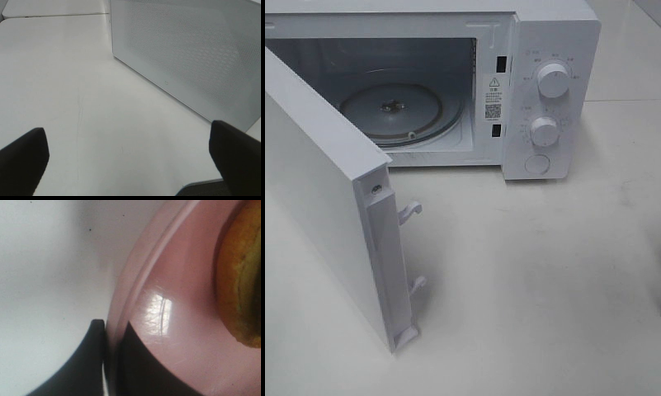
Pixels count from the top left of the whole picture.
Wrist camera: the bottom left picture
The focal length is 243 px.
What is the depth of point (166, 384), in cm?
6.7
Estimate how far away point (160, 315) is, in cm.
12.5
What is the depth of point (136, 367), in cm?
7.6
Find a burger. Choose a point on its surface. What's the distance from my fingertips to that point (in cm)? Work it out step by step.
Where the fingertips would meet: pixel (107, 336), depth ≈ 12.0 cm
Burger: pixel (242, 274), depth ≈ 11.9 cm
Forward = object depth - fingertip depth = 11.9 - 12.0 = -0.1 cm
Right of the fingertips ≈ 6.5 cm
Down from the fingertips ≈ -3.0 cm
Distance = sqrt(forward^2 + right^2 + down^2) = sqrt((-0.1)^2 + 6.5^2 + (-3.0)^2) = 7.2 cm
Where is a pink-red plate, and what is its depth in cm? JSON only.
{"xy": [181, 312], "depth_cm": 12.9}
